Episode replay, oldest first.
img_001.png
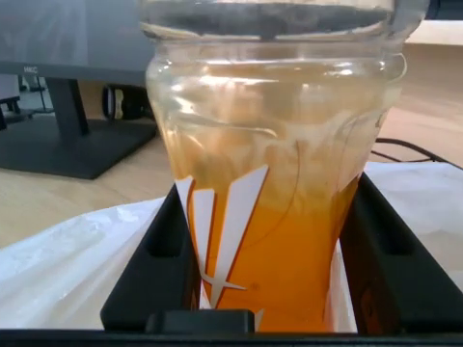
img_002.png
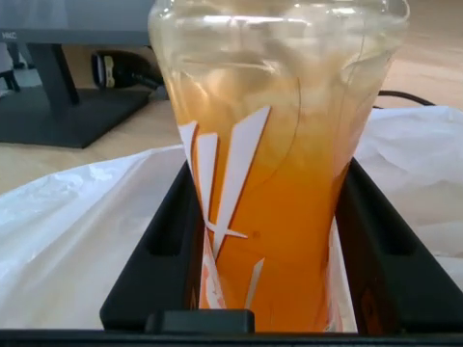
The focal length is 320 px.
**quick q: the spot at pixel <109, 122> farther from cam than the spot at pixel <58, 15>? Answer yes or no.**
Yes

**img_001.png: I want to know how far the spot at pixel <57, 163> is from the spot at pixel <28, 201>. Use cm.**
7.2cm

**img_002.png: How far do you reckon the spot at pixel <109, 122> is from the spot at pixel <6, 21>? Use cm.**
13.3cm

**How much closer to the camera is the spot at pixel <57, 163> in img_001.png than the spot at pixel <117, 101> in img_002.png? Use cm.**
7.1cm

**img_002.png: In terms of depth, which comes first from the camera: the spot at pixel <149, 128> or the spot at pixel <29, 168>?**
The spot at pixel <29, 168>

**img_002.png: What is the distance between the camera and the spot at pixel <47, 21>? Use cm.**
27.8cm

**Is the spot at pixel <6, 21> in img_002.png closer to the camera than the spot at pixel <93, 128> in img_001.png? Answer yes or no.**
Yes

